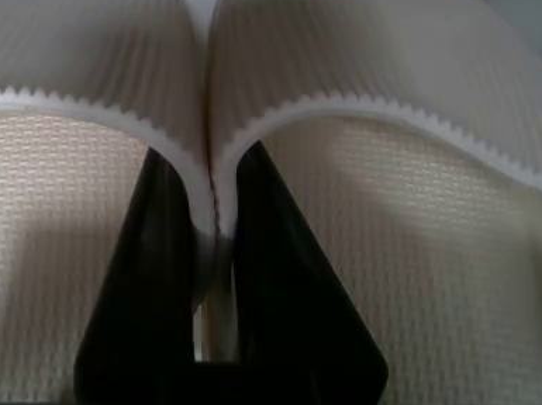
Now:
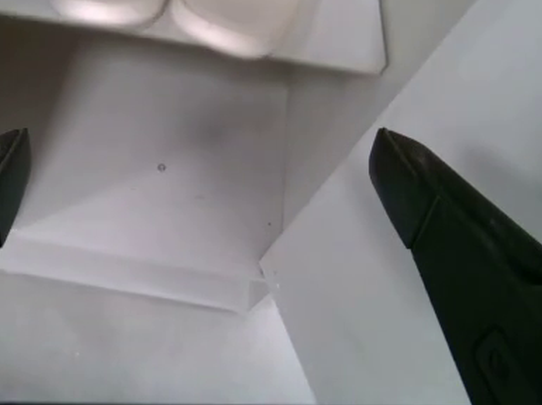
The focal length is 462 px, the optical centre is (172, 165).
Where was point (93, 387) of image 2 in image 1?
out of view
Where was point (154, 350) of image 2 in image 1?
out of view
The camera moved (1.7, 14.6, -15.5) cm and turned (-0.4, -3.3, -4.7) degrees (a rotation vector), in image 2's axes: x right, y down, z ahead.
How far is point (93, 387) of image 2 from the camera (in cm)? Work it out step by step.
In image 1: out of view, so can't triangulate
Estimated depth ~ 53.5 cm
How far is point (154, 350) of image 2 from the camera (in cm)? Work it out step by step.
In image 1: out of view, so can't triangulate
Estimated depth ~ 55.1 cm
